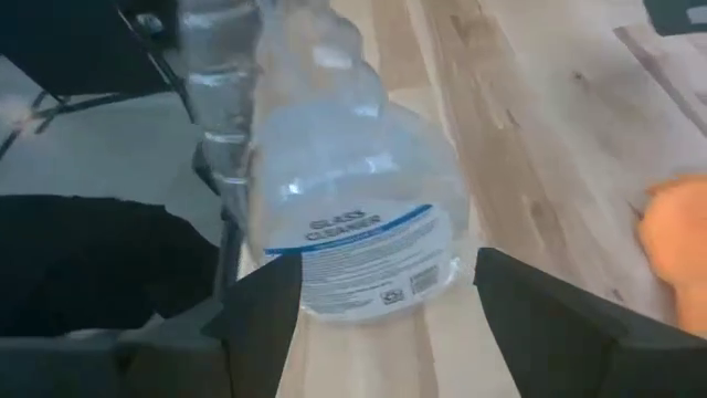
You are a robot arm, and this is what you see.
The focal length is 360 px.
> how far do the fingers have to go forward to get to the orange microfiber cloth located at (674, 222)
0.111 m
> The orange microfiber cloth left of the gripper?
nope
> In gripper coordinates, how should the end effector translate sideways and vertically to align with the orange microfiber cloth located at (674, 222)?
right 0.191 m, down 0.036 m
